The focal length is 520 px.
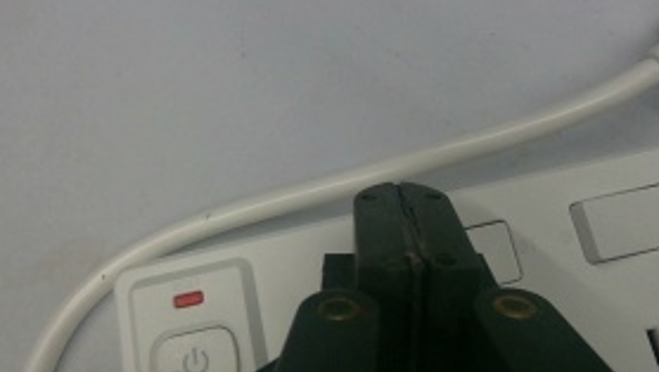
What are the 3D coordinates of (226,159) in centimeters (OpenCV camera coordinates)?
(-3.0, -0.8, 15.5)

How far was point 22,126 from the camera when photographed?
167mm

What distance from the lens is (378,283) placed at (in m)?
0.074

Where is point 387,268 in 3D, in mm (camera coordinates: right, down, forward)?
(8, 12, 73)

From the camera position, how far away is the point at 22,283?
6.05 inches

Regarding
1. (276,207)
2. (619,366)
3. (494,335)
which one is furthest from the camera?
(276,207)

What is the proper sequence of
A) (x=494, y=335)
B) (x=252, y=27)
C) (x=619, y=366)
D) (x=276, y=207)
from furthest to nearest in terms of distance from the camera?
(x=252, y=27), (x=276, y=207), (x=619, y=366), (x=494, y=335)

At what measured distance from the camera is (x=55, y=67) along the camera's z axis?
171mm

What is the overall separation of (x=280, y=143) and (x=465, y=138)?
5.5 centimetres

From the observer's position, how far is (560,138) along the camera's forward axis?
0.142 meters

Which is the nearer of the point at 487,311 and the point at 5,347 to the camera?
the point at 487,311

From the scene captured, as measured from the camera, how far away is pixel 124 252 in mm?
144

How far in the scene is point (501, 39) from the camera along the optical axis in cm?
15.3

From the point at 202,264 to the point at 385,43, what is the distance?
0.279ft

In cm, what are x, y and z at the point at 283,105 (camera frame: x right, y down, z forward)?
(-1.4, -2.4, 15.7)

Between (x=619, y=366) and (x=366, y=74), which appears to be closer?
(x=619, y=366)

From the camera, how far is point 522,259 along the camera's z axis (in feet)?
0.364

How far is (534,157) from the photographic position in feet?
0.466

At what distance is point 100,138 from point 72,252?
0.116 ft

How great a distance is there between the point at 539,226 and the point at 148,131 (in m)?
0.116

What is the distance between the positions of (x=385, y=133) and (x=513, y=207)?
1.88 inches

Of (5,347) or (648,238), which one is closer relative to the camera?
(648,238)

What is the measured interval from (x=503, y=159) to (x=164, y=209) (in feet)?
0.324
